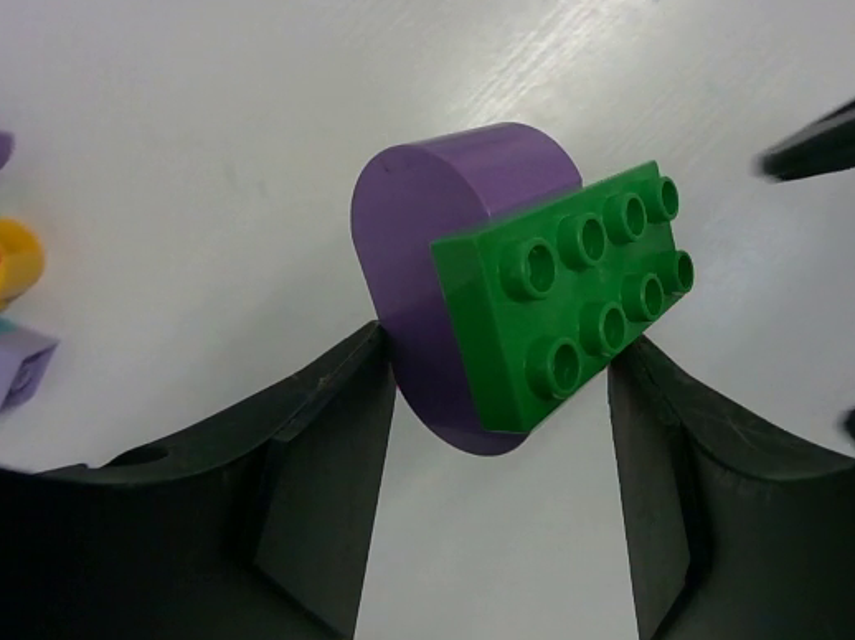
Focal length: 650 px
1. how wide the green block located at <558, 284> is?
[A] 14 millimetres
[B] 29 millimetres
B
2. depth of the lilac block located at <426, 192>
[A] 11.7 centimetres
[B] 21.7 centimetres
A
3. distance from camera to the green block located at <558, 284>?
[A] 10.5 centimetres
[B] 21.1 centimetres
A
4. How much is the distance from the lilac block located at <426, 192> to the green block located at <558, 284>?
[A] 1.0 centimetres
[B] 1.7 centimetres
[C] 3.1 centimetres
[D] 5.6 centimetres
C
